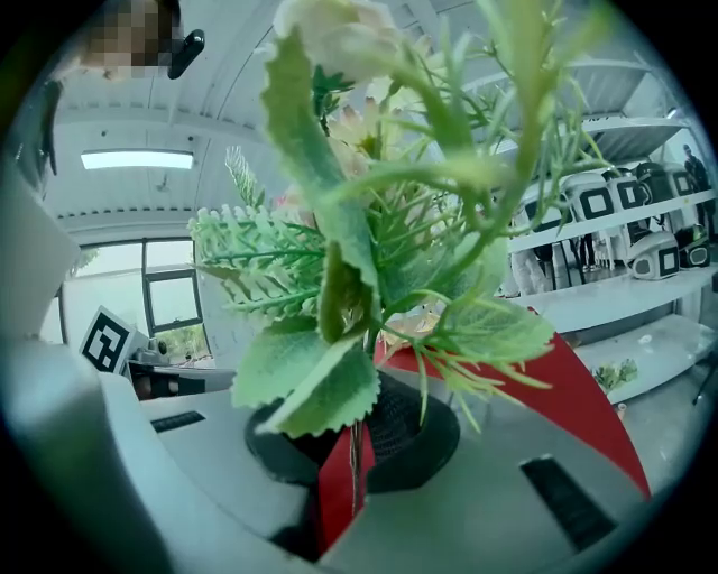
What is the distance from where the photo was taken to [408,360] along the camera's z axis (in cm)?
42.4

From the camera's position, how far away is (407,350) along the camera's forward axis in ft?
1.53
